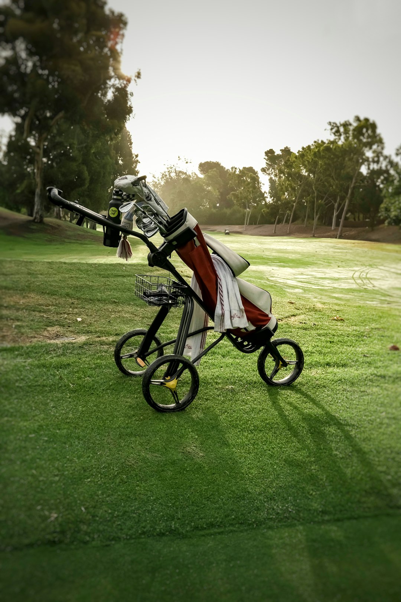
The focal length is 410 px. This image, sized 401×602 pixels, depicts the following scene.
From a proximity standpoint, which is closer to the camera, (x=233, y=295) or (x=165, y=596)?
(x=165, y=596)

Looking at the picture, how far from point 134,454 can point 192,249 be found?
5.03 feet

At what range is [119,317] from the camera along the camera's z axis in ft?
16.6

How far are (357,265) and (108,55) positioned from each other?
222 centimetres

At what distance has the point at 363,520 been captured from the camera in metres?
2.33

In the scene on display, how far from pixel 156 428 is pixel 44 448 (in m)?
0.90

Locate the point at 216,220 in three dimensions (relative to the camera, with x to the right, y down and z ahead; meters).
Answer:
(0.17, -0.88, 4.46)

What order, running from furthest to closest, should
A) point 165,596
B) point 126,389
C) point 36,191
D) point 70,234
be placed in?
1. point 126,389
2. point 70,234
3. point 36,191
4. point 165,596

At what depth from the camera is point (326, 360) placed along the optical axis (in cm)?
415

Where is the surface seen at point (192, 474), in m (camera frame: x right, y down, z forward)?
(-0.06, 1.20, 2.81)

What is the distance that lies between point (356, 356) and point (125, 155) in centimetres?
248

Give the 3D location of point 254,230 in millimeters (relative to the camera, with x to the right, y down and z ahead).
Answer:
(529, -687, 3945)

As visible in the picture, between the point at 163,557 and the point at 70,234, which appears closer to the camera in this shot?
the point at 163,557

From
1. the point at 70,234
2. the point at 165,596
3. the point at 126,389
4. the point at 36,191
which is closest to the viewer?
the point at 165,596

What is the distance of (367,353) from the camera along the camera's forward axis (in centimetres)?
318

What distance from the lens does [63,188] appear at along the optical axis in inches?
99.7

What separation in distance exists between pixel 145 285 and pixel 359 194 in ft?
6.54

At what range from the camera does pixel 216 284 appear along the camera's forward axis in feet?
10.2

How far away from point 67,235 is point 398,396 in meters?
2.43

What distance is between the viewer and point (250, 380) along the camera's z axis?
4.11m

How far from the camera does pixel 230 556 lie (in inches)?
87.0

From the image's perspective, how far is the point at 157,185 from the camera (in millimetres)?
3420

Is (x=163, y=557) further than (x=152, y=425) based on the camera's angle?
No
